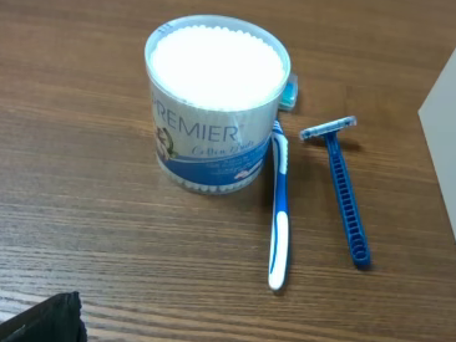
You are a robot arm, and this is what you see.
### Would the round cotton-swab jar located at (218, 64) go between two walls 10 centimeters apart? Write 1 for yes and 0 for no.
1

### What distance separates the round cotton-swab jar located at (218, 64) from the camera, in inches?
~8.7 inches

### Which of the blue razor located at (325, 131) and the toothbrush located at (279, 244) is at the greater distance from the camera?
the blue razor

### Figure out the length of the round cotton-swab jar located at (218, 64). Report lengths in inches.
~4.2 inches

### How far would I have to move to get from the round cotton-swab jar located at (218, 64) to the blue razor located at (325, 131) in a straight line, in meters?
~0.106 meters

